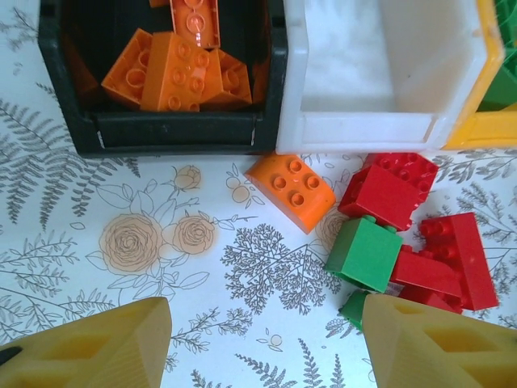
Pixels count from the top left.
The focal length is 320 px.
**If y grows downward from the top of the photo, does the orange brick located at (174, 81) have a bigger y than the orange lego located at (283, 177)?**
no

**To push the black bin located at (85, 34) off the nearer of the photo's left and right edges, which side of it do I poke, left or right?**
right

**Suppose something hits the orange lego located at (283, 177) on the side next to the orange brick located at (174, 81). Does the orange lego located at (283, 177) move right or left in the image?**
right

**If this photo were rotated 360 degrees, which side would the black bin located at (85, 34) be on, left or right?**
left

**If someone named the wrong side of the orange lego located at (283, 177) for the orange brick located at (174, 81) from the camera's view, which side would a correction say: right or left?**
left

